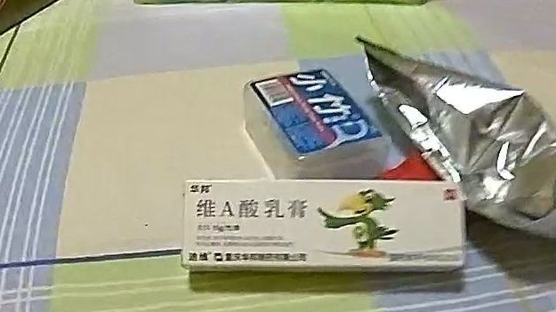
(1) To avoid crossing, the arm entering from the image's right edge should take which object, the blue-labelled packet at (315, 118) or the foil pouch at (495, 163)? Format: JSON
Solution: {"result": "the foil pouch"}
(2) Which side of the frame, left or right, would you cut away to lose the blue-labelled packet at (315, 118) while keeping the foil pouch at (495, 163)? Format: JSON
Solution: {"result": "left"}
